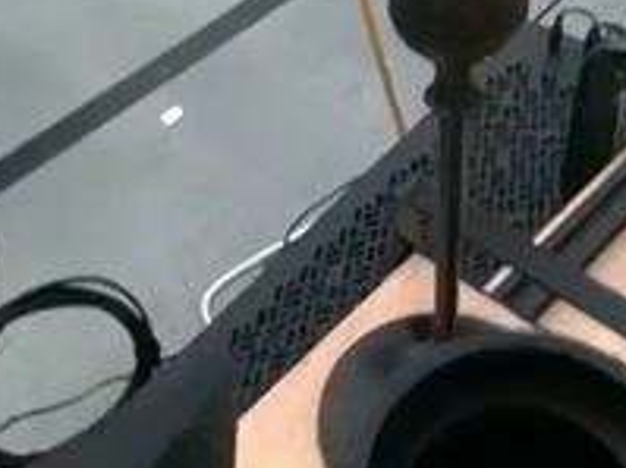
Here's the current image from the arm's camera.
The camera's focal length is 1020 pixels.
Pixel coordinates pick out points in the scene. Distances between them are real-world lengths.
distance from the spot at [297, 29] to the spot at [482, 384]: 1.9m.
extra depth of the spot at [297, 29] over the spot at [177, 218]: 0.3m.
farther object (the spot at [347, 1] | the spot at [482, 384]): The spot at [347, 1].
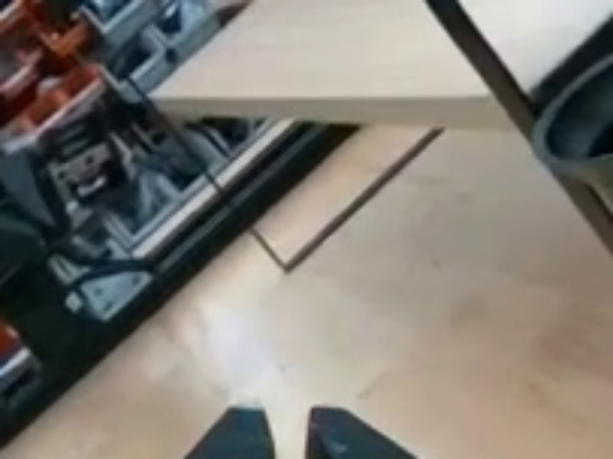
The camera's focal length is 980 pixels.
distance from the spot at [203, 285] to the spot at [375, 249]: 0.2m.
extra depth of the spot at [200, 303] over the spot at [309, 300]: 0.1m.
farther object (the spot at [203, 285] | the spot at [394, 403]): The spot at [203, 285].
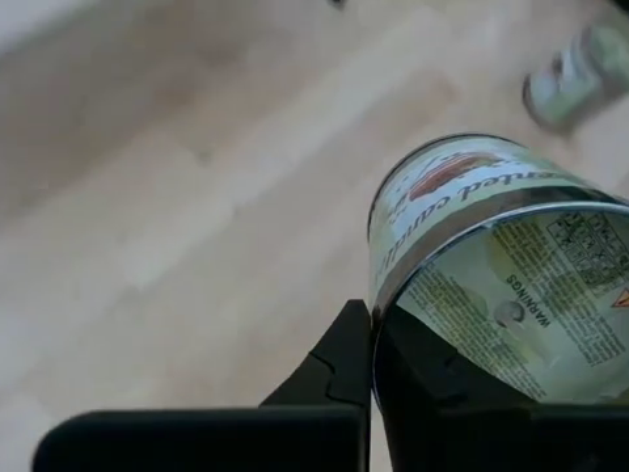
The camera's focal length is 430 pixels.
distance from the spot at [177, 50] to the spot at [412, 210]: 0.3m.
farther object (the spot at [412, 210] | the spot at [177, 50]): The spot at [177, 50].
